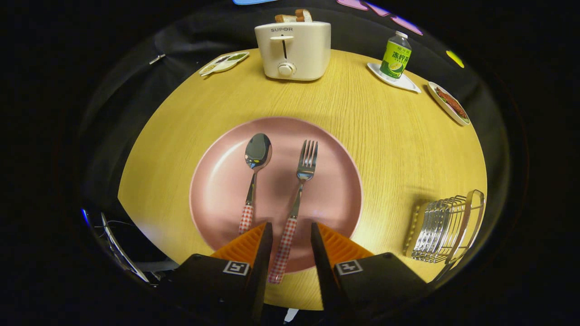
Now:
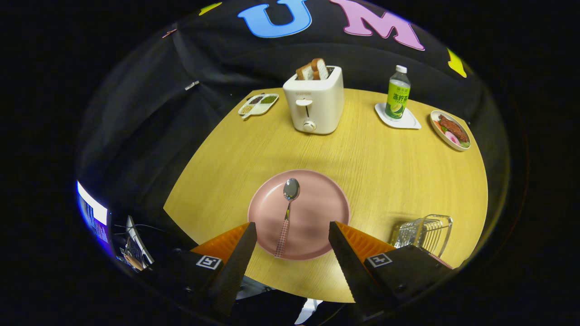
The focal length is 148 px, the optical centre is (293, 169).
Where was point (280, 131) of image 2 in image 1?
[246, 82]
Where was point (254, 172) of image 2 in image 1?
[206, 132]
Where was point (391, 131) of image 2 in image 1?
[389, 88]
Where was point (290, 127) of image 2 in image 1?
[260, 77]
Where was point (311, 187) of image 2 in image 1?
[290, 143]
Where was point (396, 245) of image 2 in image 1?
[423, 233]
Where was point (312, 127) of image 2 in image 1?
[290, 70]
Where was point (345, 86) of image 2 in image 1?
[332, 44]
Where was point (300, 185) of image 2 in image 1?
[272, 142]
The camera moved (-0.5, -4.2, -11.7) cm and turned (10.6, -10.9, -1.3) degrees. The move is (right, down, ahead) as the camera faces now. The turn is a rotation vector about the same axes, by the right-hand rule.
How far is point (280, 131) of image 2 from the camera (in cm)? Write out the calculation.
Match in image 1: (246, 82)
Lens distortion: too large to triangulate
Depth by eye: about 44.0 cm
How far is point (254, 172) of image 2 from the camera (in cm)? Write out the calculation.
Match in image 1: (206, 132)
Lens distortion: too large to triangulate
Depth by eye: about 36.8 cm
